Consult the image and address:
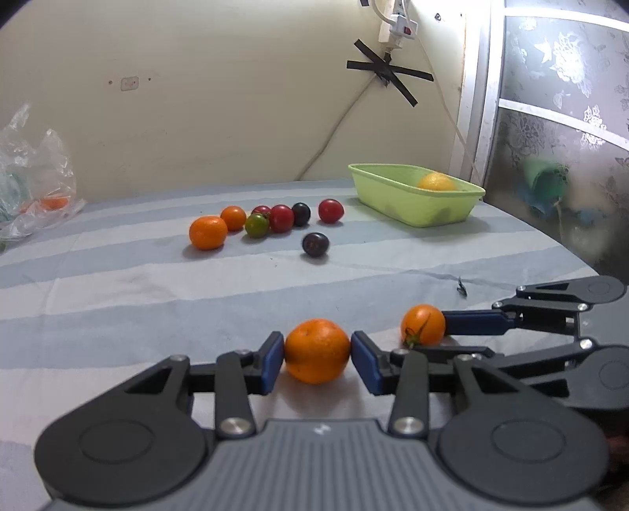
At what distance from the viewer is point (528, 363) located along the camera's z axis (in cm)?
10.3

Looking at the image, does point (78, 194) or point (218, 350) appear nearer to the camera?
point (218, 350)

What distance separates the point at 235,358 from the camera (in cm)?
9.8

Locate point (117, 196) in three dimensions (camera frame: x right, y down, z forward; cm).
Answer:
(-37.6, -13.7, 43.5)

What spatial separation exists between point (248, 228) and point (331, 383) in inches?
7.48

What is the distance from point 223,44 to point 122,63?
0.603 ft

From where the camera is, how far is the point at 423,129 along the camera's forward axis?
615mm

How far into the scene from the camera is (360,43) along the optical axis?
454 millimetres

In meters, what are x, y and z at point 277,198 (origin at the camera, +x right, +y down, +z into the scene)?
(-0.066, -0.109, 0.432)

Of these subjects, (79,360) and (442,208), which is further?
(442,208)

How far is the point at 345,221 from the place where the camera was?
0.357 m

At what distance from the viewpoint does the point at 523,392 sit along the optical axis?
61 millimetres

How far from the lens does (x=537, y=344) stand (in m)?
0.190

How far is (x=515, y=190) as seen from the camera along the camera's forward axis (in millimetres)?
585

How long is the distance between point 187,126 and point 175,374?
491 mm

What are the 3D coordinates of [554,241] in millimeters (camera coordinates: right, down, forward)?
(404, -50, 388)

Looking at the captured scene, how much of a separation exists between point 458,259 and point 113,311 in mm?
329

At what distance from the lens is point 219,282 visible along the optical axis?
0.750ft

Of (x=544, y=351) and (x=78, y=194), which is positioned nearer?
(x=544, y=351)

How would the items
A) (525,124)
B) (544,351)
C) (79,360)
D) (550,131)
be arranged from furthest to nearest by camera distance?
(525,124) > (550,131) > (79,360) > (544,351)

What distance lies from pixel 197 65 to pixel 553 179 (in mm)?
749

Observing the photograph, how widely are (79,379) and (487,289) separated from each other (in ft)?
1.104

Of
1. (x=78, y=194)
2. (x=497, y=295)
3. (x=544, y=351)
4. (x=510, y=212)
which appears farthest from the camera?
(x=510, y=212)
